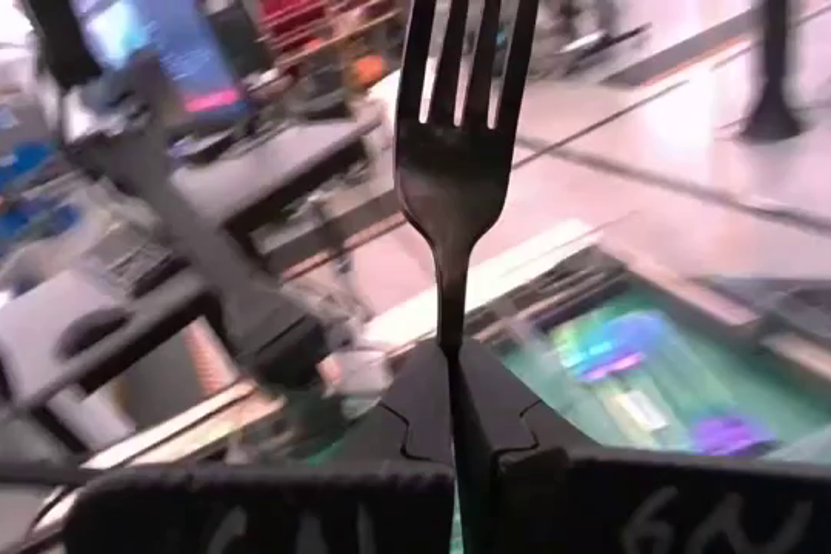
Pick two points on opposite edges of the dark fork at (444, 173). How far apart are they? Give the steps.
Actual size: about 2.4 cm
Endpoints: (396, 166), (506, 184)
Size in the image = sqrt((506 - 396)^2 + (184 - 166)^2) = 111 px
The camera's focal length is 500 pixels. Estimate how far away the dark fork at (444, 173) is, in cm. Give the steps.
Depth = focal length * actual size / size in the image = 500 * 2.4 / 111 = 10.8 cm
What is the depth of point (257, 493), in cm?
3.5
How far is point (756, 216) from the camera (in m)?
1.90
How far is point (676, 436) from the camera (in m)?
0.39
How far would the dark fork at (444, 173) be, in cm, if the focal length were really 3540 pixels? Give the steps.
Depth = focal length * actual size / size in the image = 3540 * 2.4 / 111 = 76.5 cm
